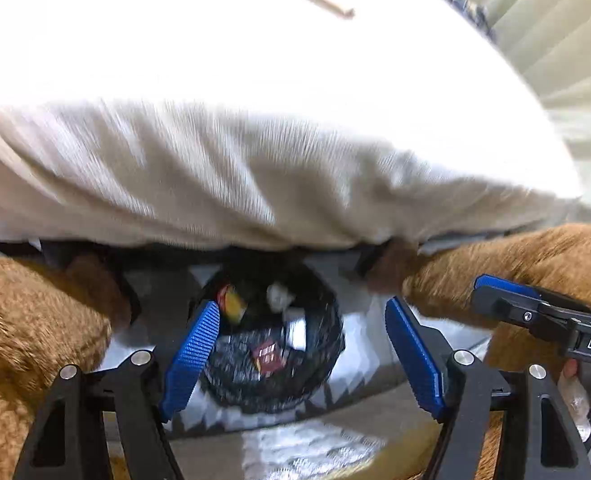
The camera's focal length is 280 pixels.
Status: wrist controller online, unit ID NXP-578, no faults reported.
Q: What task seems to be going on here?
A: Putting rubbish in a bin
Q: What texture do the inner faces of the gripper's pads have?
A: Ribbed
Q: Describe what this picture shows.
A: A black gripper with blue pads points down towards a black-lined container of wrappers, below a surface draped in white cloth and between brown plush coverings, with part of another gripper at the right.
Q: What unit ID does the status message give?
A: The unit ID is NXP-578.
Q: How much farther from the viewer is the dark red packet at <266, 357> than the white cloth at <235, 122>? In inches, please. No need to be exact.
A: 15 in
